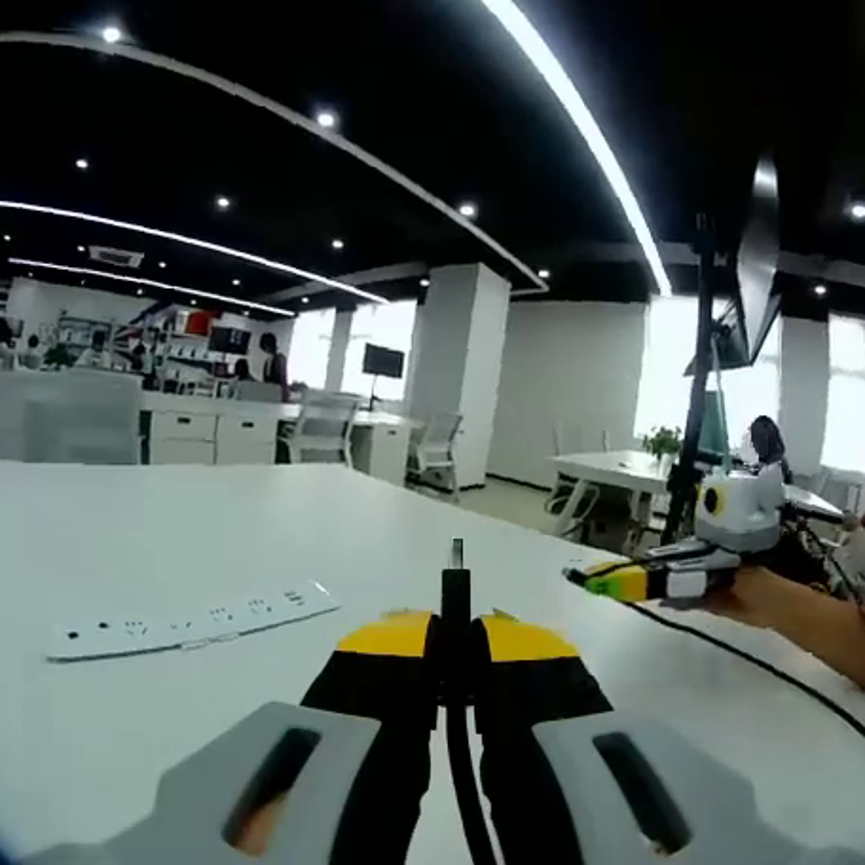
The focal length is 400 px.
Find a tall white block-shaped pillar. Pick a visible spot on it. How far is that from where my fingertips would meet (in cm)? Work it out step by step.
Where the fingertips would meet: at (440, 574), depth: about 12.4 cm
Tall white block-shaped pillar: at (461, 332), depth: about 432.0 cm
Forward = object depth - fingertip depth = 432.0 - 12.4 = 419.6 cm
Right of the fingertips: about 15.5 cm
Down from the fingertips: about -100.5 cm
Straight-line distance = sqrt(forward^2 + right^2 + down^2) = sqrt(419.6^2 + 15.5^2 + (-100.5)^2) = 431.7 cm
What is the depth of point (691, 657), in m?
0.30
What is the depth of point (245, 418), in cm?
213.2
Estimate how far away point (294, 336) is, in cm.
590.3
